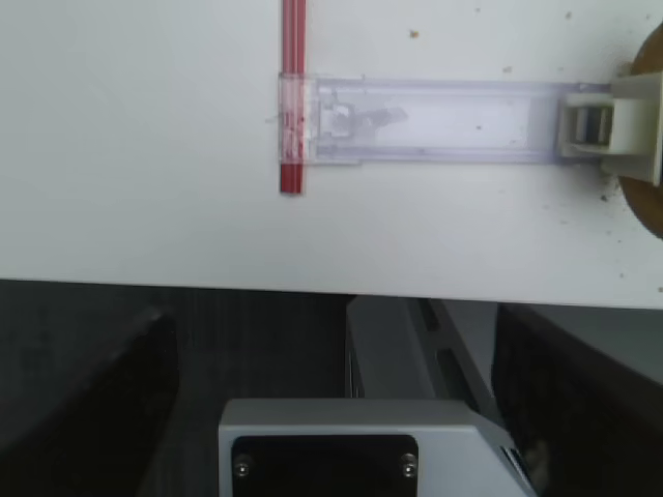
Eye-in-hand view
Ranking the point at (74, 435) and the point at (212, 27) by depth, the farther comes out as the point at (212, 27).
